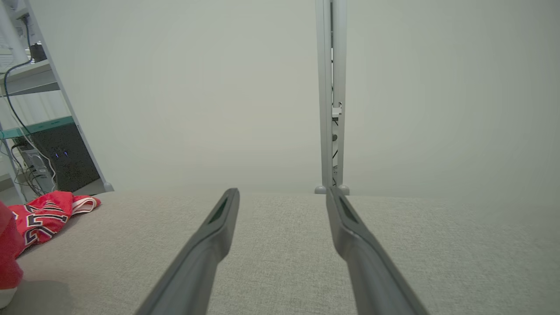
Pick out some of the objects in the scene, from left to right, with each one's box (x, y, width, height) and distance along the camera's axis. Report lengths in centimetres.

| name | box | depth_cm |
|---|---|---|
| red jersey | [9, 191, 92, 58] | 34.7 |
| black computer tower | [14, 123, 86, 69] | 151.4 |

